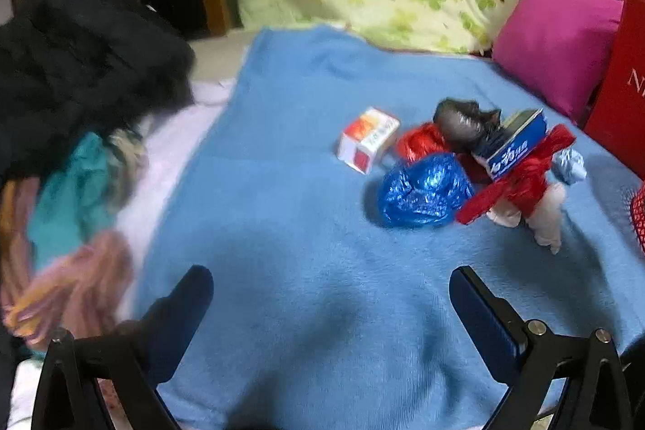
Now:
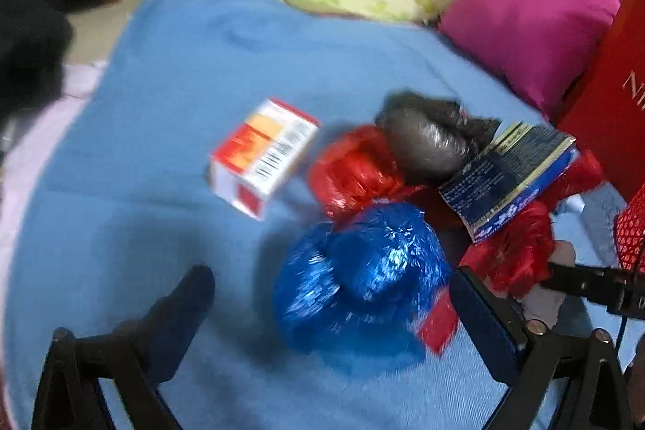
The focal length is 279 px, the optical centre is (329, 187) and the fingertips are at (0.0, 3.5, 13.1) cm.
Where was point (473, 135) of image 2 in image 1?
[487, 119]
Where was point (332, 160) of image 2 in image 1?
[408, 137]
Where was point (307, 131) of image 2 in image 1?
[394, 124]
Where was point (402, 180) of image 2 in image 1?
[449, 150]
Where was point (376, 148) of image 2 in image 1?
[433, 132]
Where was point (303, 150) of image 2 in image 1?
[391, 134]
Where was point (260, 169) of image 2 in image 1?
[369, 140]
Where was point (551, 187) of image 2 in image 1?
[541, 146]
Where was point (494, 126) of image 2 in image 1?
[498, 112]
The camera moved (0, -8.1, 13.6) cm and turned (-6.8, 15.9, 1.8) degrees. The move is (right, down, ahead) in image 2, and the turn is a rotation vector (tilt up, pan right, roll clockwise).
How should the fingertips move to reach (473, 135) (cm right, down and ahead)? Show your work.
In image 1: (487, 119)
Lens distortion: too large to triangulate
Depth by eye ≈ 16.2 cm
Right of the camera ≈ 9.4 cm
Down from the camera ≈ -3.4 cm
From the fingertips = (right, down, depth) - fingertips = (9.4, -3.4, 16.2) - (0.0, 3.5, 13.1) = (9.4, -6.9, 3.1) cm
Between the fingers? no
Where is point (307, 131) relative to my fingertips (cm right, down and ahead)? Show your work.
In image 1: (394, 124)
Lens distortion: too large to triangulate
Depth by eye ≈ 20.1 cm
Right of the camera = (x - centre x) · depth / focal length = (307 - 329) · 20.1 / 279 = -1.6 cm
Down from the camera = (y - centre y) · depth / focal length = (131 - 187) · 20.1 / 279 = -4.0 cm
From the fingertips = (right, down, depth) - fingertips = (-1.6, -4.0, 20.1) - (0.0, 3.5, 13.1) = (-1.6, -7.5, 7.0) cm
Between the fingers? no
